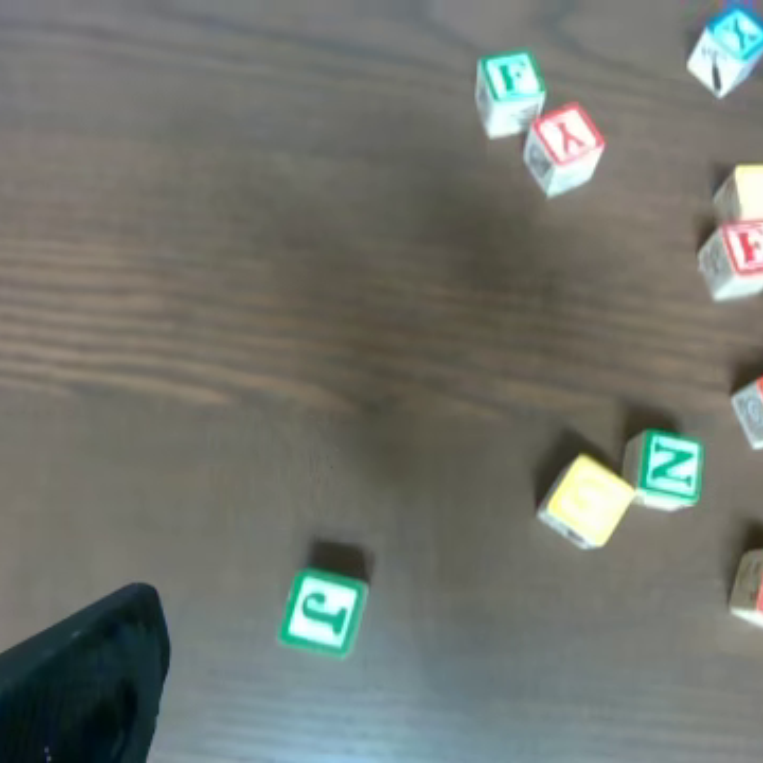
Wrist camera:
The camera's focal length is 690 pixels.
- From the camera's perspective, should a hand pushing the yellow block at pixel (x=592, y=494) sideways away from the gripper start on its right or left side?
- Left
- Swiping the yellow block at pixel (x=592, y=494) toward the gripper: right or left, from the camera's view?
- Left
